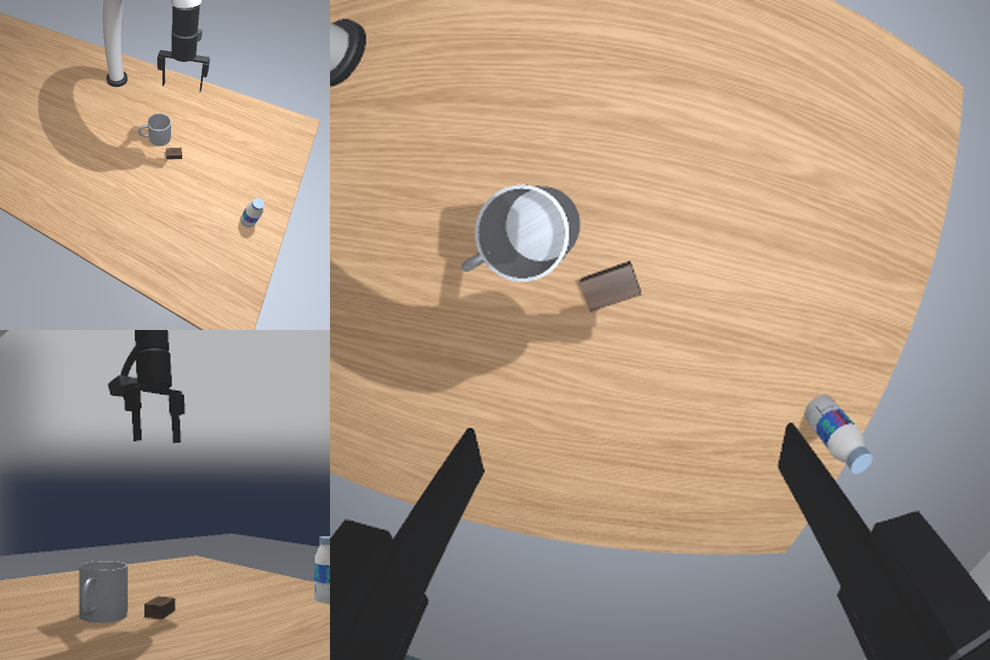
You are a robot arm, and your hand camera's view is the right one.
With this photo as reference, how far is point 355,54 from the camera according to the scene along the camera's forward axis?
0.772ft

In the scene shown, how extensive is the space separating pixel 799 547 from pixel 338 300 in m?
2.12

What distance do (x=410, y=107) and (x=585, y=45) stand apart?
20.3 cm

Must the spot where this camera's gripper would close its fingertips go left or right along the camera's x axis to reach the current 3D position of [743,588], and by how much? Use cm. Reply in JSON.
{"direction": "right", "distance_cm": 52.2}

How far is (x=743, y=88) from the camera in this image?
32.6 centimetres

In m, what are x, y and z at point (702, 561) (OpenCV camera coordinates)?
(0.229, 1.143, 1.594)

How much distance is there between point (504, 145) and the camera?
1.059 ft

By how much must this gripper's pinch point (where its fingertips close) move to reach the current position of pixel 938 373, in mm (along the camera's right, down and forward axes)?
(1269, 155, 1230)

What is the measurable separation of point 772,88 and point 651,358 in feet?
1.09

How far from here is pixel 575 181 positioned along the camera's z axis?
1.135 feet

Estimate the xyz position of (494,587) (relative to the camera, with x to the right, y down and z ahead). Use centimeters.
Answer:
(-90.2, 146.0, 159.4)

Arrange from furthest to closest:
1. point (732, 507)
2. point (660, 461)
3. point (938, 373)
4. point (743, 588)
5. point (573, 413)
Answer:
point (743, 588), point (938, 373), point (732, 507), point (660, 461), point (573, 413)

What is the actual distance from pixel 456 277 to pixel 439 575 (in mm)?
2159

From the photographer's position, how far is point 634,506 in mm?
509

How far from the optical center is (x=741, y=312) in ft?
1.36

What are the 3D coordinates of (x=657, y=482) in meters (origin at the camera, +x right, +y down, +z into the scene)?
(-0.001, 0.214, 0.495)

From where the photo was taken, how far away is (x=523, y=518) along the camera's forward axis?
1.654 ft

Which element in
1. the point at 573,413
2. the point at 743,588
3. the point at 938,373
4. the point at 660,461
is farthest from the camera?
the point at 743,588

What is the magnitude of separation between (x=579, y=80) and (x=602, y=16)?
7.9 centimetres

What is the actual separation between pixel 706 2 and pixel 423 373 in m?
0.55

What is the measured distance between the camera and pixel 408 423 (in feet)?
1.40

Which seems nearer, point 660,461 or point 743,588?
point 660,461

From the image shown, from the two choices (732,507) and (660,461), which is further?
(732,507)

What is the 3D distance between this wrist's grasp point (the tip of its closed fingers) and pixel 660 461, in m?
0.40

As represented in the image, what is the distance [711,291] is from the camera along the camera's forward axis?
0.40 metres

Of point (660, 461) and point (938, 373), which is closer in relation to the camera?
point (660, 461)
